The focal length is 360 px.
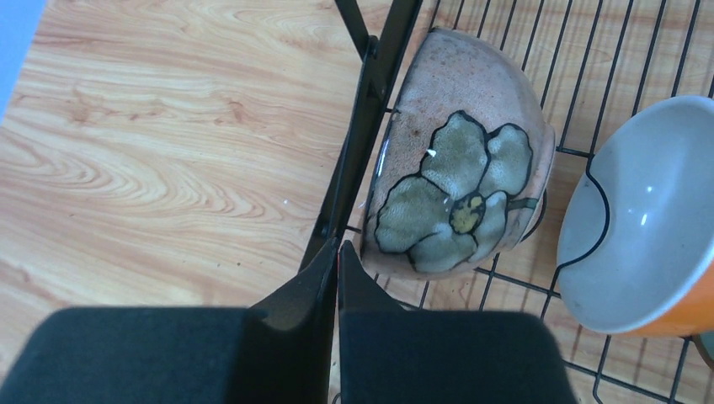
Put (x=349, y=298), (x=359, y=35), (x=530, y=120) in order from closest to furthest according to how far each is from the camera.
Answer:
(x=349, y=298) < (x=530, y=120) < (x=359, y=35)

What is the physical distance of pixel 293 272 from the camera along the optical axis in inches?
11.28

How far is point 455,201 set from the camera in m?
0.136

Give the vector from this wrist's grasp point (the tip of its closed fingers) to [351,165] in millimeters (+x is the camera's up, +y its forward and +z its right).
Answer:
(41, 76, 5)

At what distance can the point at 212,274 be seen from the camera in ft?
0.997

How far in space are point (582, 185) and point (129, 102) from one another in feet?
1.314

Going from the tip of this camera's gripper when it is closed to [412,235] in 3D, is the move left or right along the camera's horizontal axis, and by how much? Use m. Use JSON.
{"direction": "right", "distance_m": 0.028}

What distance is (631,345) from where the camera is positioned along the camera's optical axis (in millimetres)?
224

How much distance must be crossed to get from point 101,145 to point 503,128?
38.0 centimetres

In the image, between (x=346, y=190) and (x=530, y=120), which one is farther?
(x=346, y=190)

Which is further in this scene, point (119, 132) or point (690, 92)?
point (119, 132)

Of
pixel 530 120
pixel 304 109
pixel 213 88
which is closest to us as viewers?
pixel 530 120

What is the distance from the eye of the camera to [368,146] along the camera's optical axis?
0.238 m

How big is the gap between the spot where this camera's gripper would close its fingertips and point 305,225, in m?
0.145

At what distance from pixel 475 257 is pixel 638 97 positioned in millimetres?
187

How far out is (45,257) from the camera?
0.351m

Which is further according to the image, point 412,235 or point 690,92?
point 690,92

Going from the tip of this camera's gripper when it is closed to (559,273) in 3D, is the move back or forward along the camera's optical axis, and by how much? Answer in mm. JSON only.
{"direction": "forward", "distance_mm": 69}

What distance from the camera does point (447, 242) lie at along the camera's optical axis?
141mm

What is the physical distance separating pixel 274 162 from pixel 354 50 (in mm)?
116

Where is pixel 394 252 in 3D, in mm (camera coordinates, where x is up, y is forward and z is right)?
(-21, 143, 16)

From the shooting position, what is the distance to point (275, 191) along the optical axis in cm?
30.2

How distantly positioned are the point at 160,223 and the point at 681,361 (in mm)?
391

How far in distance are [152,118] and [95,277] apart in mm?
158

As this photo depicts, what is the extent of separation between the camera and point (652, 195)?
190mm

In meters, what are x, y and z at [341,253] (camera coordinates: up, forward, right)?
(-0.019, 0.127, -0.004)

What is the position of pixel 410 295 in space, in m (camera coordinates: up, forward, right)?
(-0.069, 0.261, 0.041)
